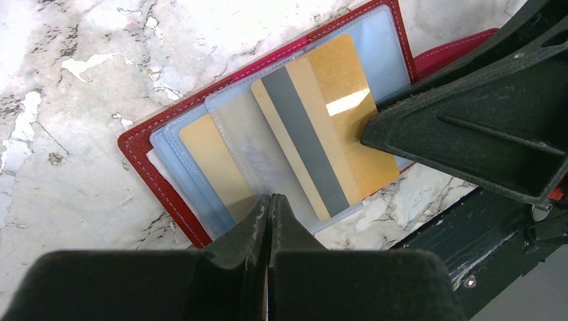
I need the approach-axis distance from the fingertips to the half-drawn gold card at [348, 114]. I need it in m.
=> 0.033 m
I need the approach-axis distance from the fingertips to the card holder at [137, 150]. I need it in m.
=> 0.005 m
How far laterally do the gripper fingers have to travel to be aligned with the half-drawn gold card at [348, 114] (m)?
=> right 0.039 m
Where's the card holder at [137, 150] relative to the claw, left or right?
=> left
